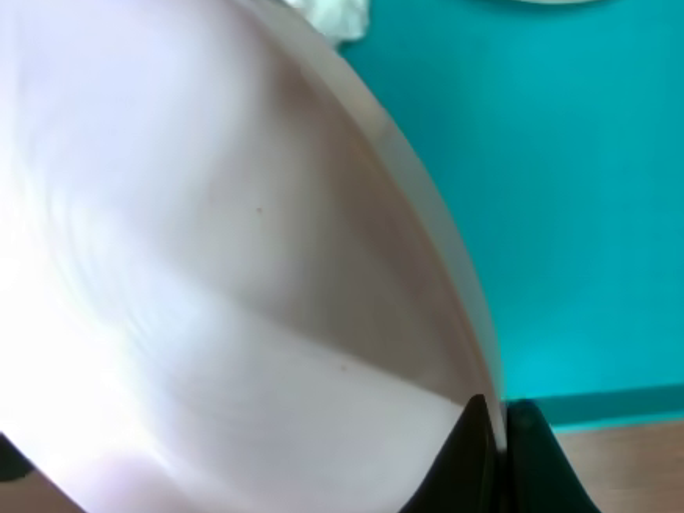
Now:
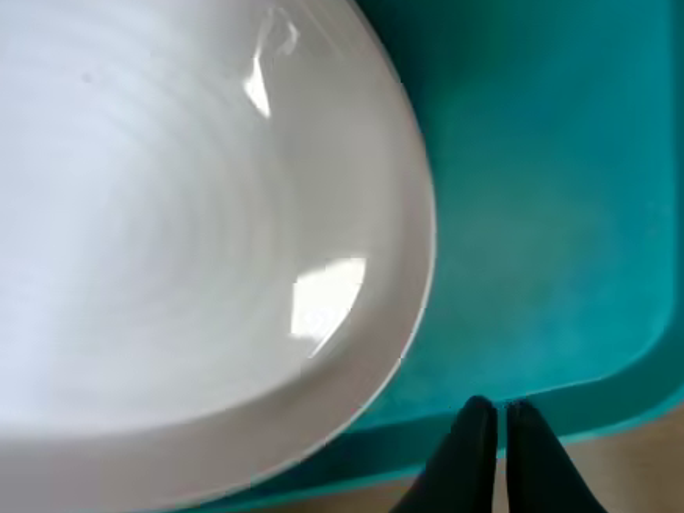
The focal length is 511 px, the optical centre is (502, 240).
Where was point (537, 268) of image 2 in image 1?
[659, 290]
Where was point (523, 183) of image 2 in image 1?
[661, 235]
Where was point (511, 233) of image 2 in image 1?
[648, 265]
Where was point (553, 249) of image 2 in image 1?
[670, 279]
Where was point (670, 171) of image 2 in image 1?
out of view
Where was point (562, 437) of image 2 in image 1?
[663, 415]
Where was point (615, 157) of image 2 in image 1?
out of view
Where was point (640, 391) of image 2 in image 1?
out of view
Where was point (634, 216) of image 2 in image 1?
out of view
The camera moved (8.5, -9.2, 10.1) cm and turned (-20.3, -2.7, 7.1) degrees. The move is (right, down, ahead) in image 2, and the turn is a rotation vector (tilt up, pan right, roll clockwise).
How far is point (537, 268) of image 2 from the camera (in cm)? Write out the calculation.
Match in image 1: (659, 290)
Lens distortion: small
Corrected for the turn = (659, 290) rotated by (20.3, 2.7, -7.1) degrees = (686, 83)
Shift in y = 83 - 268 = -185 px
Pixels from centre = 83 - 240 = -157 px
Depth = (focal length × move down - pixels from centre × move ahead) / shift = (511 × (-9.2) - (-157) × 10.1) / (-185) = (-4701.2 - (-1585.7)) / (-185) = -3115.5 / (-185) = 16.8 cm
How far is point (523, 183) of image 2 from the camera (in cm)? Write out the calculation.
Match in image 1: (661, 235)
Lens distortion: small
Corrected for the turn = (661, 235) rotated by (20.3, 2.7, -7.1) degrees = (688, 20)
Shift in x = 688 - 523 = 165 px
Pixels from centre = 688 - 502 = 186 px
Depth = (focal length × move right - pixels from centre × move ahead) / shift = (511 × 8.5 - 186 × 10.1) / 165 = (4343.5 - 1878.6) / 165 = 2464.9 / 165 = 14.9 cm
